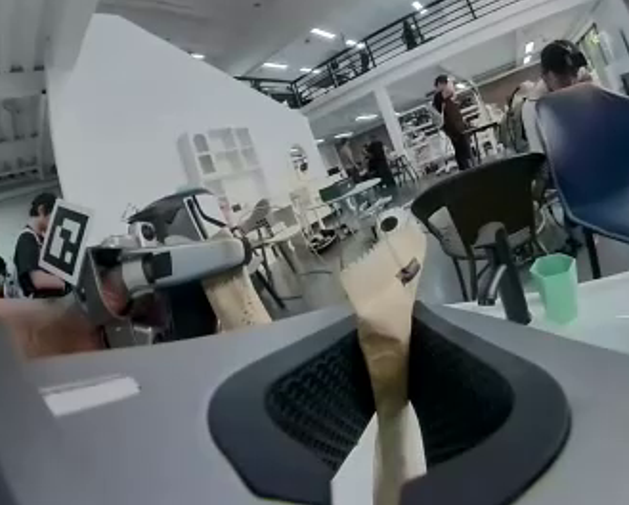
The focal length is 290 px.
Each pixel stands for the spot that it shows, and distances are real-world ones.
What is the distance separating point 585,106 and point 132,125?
389.1 cm

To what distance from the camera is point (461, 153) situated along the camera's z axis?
3.398 meters

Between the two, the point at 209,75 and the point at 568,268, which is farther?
the point at 209,75

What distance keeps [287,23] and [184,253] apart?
23.363 ft

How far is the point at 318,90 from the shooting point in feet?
20.758

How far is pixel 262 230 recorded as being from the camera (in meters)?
2.892

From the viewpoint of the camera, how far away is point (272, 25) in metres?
5.442

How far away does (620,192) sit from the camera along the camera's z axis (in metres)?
0.573

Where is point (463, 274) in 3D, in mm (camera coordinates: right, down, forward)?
(712, 139, 1327)

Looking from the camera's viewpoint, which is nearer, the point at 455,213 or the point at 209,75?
the point at 455,213

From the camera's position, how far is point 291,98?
6.495m

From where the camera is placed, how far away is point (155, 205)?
2224 millimetres

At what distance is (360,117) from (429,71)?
186.4 centimetres

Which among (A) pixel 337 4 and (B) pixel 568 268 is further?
(A) pixel 337 4

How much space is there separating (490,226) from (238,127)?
432.5 centimetres

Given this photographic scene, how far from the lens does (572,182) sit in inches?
24.79

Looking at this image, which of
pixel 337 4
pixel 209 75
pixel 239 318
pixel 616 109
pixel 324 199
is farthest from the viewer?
pixel 337 4

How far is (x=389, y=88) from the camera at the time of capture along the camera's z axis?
526.1cm

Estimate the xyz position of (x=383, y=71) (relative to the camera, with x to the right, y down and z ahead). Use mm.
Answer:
(1234, -3570, 4920)

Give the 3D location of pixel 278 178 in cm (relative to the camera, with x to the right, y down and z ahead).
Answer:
(-58.8, -110.7, 451.1)

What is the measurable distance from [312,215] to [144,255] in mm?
4384

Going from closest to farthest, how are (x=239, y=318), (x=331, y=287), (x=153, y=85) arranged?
(x=239, y=318), (x=331, y=287), (x=153, y=85)

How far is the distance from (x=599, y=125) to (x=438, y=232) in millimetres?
698
